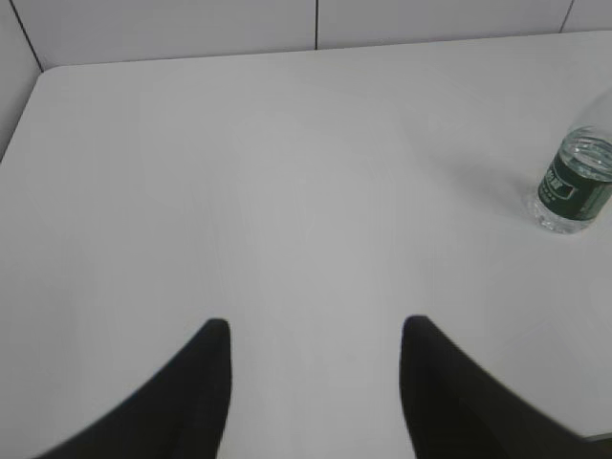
Operator: Range to pixel column 276, row 37?
Robot: 0.706 m
Operator: How far away does pixel column 474, row 287 sit from the point where this was shot?
Robot: 0.426 m
Operator: Nearer to camera: pixel column 556, row 168, or pixel column 243, row 425?
Robot: Pixel column 243, row 425
Operator: Which one is more in the foreground, pixel column 377, row 224 or pixel column 415, row 17?
Robot: Pixel column 377, row 224
Operator: Depth of pixel column 584, row 76 from the viewer?
Robot: 0.665 m
Operator: How far are pixel column 584, row 76 and pixel column 243, row 425 from each other?
Robot: 0.641 m
